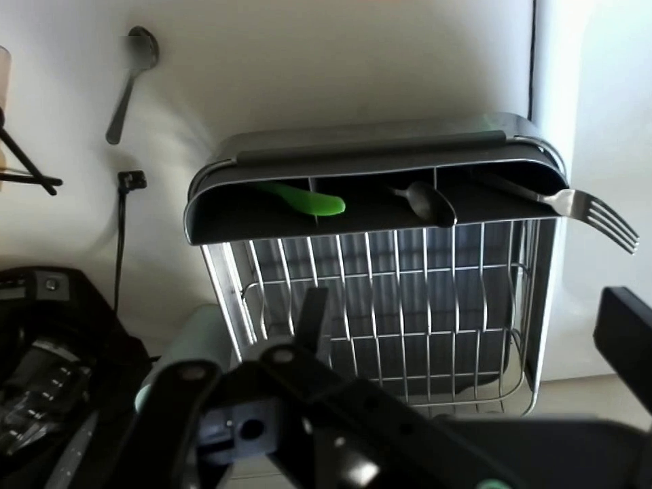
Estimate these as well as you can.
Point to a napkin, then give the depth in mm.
I can't tell, because I don't see any napkin.
Find a green-handled utensil. Give the pixel, then the depth in mm.
(x=314, y=201), 386 mm
dark utensil caddy visible? (yes/no)
yes
Estimate the distance from the camera to the silver fork @ (x=572, y=202). No need to be exact.
366 mm
